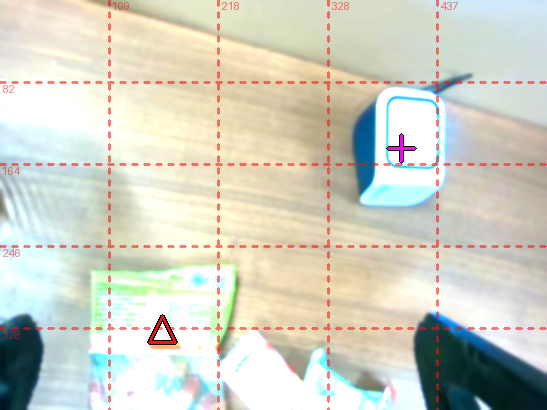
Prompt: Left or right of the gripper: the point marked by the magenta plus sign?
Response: right

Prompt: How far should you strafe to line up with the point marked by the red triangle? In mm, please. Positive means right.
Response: -64

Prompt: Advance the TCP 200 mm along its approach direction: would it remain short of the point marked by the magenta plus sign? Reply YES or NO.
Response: YES

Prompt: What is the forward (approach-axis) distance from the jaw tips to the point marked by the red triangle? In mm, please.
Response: 197

